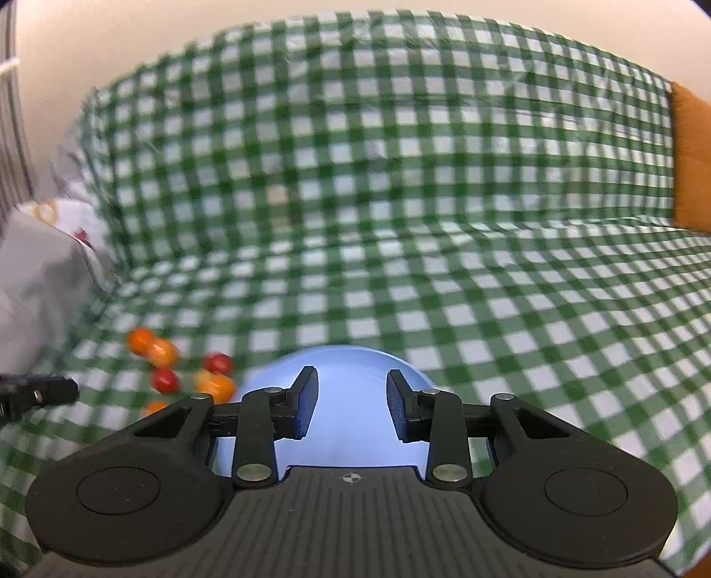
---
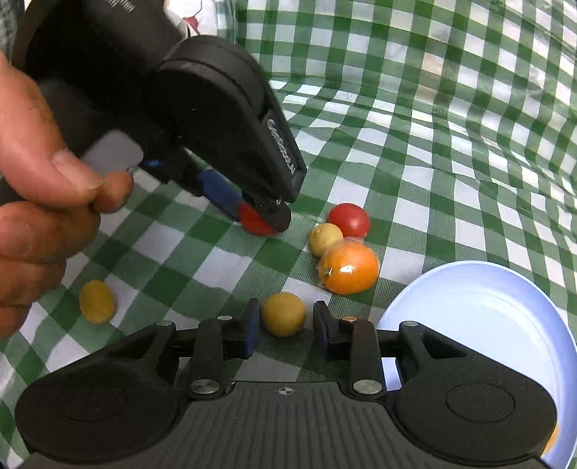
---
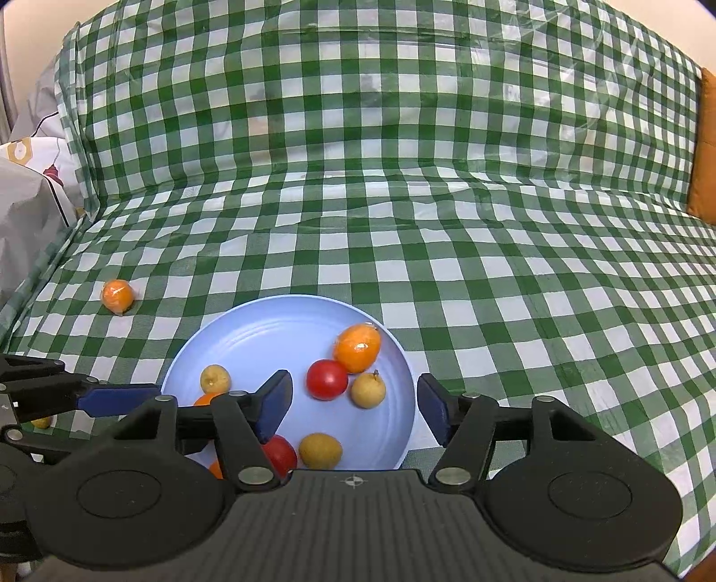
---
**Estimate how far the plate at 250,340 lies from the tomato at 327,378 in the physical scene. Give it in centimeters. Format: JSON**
{"result_cm": 8.9}

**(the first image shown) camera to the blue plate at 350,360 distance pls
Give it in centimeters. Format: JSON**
{"result_cm": 34.4}

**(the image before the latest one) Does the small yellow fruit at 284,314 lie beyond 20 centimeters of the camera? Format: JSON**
{"result": false}

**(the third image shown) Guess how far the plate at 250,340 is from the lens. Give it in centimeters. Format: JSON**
{"result_cm": 29.0}

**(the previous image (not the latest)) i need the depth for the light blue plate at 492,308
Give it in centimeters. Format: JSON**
{"result_cm": 16.5}

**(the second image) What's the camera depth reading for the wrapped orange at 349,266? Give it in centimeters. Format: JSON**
{"result_cm": 17.5}

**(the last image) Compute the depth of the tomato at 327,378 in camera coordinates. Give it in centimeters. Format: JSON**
{"result_cm": 24.5}

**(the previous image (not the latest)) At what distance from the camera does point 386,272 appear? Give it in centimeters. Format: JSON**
{"result_cm": 20.0}

